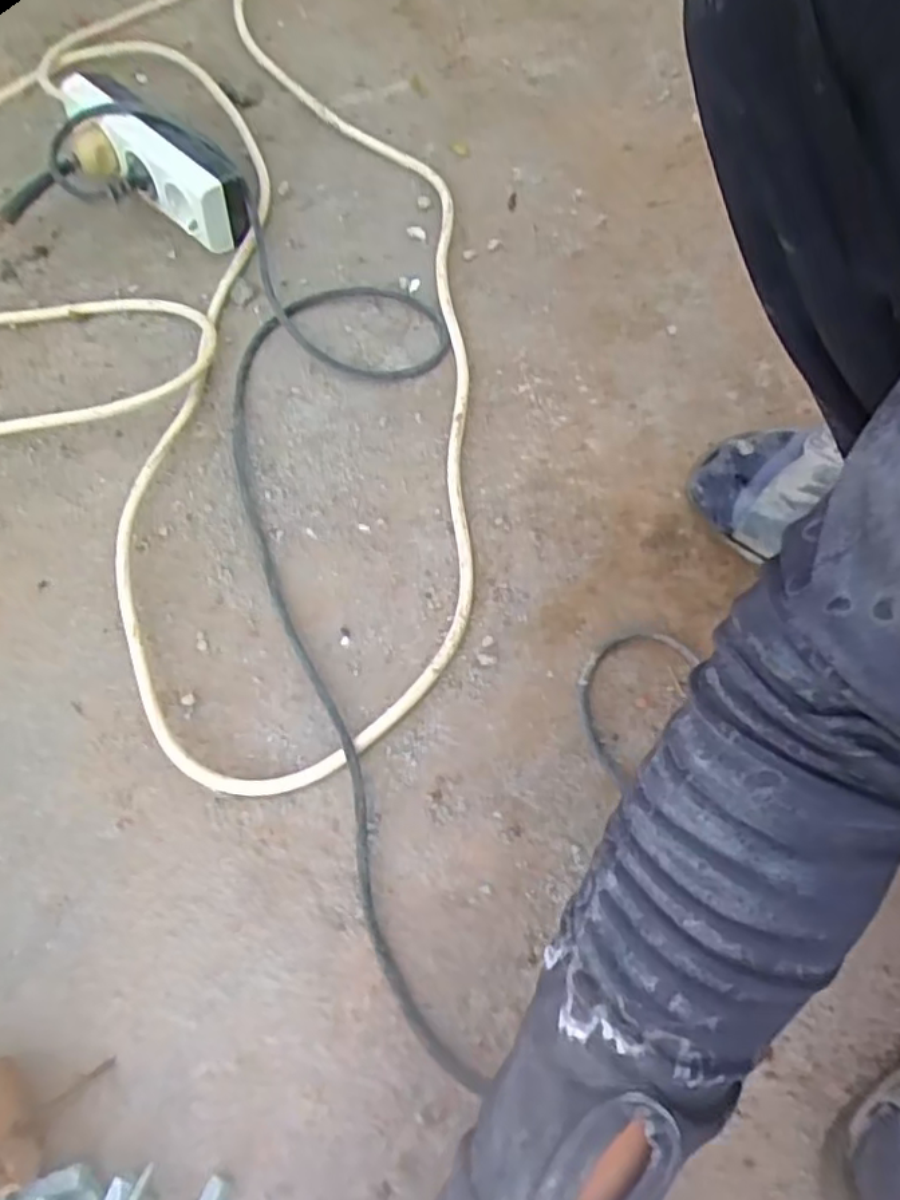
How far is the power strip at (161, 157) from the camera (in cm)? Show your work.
Edges: (61, 81), (246, 231)
Actual span ≈ 20.1 cm
Span in the image = √((246 − 61)² + (231 − 81)²) = 238 px
Focal length ≈ 810 px
Distance = focal length × actual span / span in the image = 810 × 20.1 / 238 = 68.4 cm
